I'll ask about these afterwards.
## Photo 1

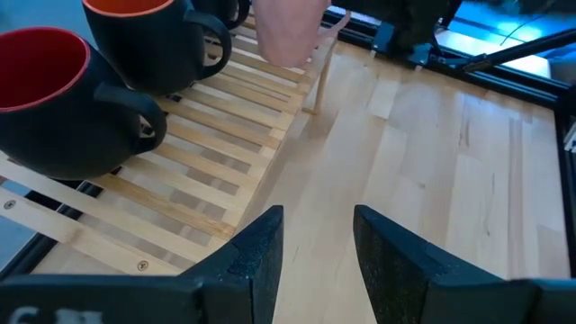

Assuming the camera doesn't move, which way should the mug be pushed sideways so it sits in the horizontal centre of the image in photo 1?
Right.

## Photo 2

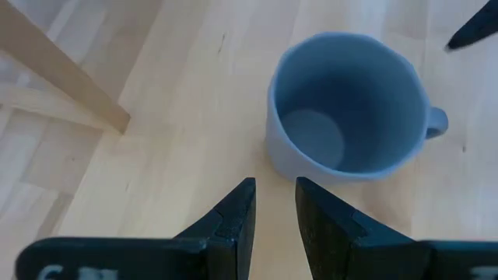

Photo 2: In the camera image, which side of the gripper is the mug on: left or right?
Right.

